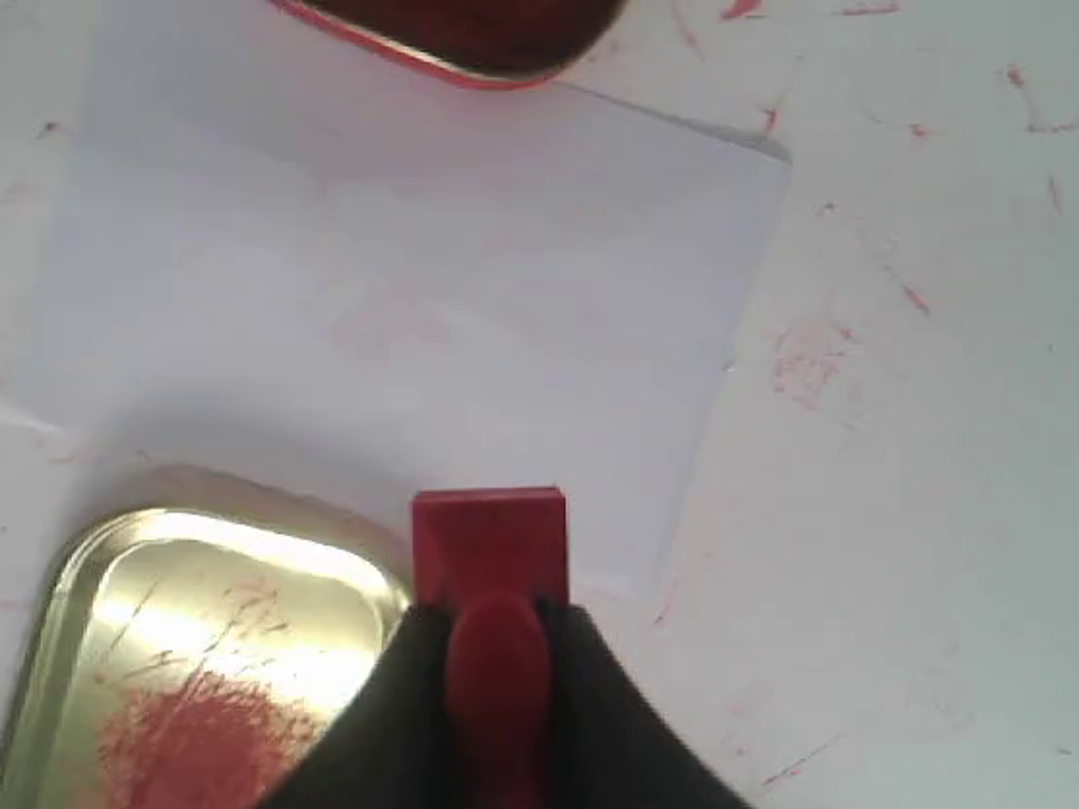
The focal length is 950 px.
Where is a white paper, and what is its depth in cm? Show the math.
Position in the image: (347, 279)
Endpoints: (67, 183), (719, 378)
Apparent size = √((719 - 67)² + (378 - 183)²) = 681 px
Actual size ≈ 14.8 cm
Depth = focal length · actual size / apparent size = 950 · 14.8 / 681 = 20.6 cm
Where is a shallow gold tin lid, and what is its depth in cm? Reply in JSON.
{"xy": [204, 639], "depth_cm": 21.9}
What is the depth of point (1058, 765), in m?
0.250
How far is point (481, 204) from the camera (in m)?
0.209
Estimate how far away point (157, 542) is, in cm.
21.3
